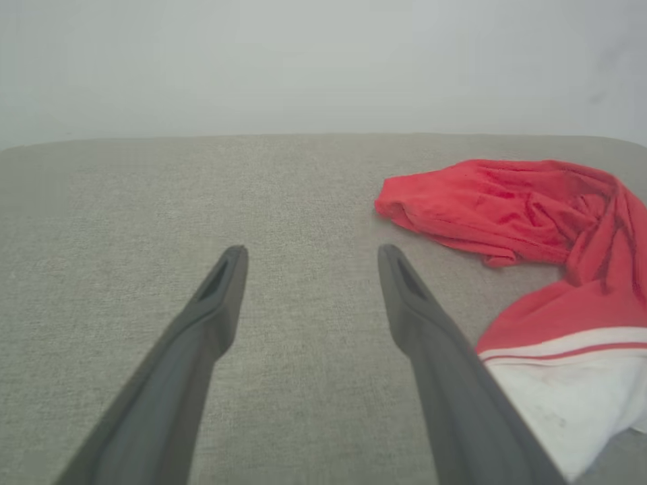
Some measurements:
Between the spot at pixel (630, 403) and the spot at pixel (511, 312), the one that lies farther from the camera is the spot at pixel (511, 312).
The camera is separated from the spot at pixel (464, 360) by 6.6cm.
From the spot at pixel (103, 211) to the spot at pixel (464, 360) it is 33.2cm.
